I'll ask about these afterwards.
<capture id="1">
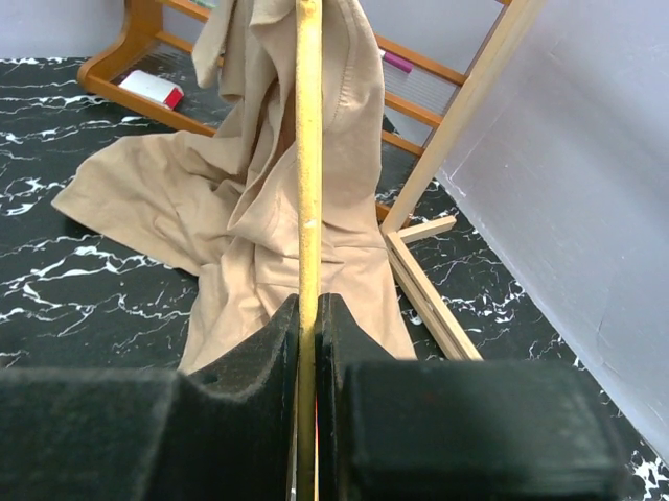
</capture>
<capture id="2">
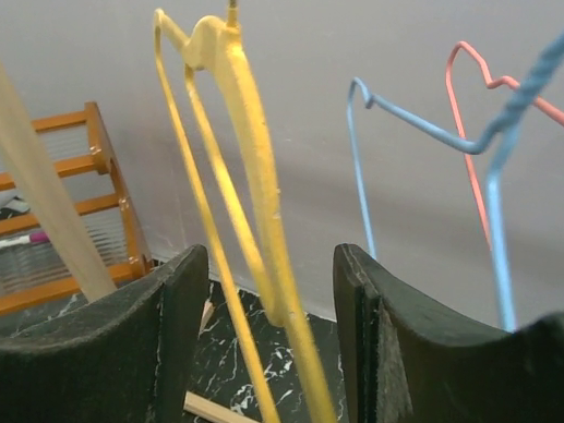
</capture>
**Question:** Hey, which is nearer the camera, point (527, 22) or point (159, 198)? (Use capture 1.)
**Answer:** point (527, 22)

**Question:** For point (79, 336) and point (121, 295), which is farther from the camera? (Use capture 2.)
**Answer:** point (121, 295)

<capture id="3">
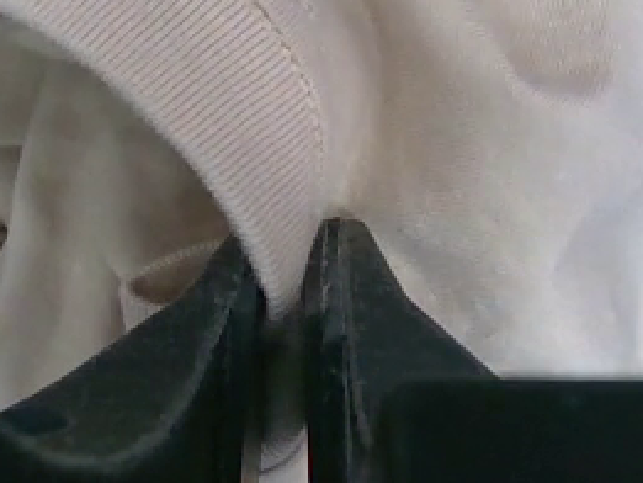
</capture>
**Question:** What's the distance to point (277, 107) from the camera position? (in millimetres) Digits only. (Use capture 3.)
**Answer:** 126

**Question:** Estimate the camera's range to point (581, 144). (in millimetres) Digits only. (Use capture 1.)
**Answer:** 510

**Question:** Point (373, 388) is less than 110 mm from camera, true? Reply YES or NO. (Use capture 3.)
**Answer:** YES

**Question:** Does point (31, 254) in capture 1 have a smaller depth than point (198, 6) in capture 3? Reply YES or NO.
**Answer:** NO

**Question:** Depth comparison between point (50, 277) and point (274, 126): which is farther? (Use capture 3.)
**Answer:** point (50, 277)

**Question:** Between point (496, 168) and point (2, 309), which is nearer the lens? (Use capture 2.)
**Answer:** point (496, 168)

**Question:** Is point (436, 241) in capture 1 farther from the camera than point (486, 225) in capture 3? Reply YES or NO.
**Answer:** YES

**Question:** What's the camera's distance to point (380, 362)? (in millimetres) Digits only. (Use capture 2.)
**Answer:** 90

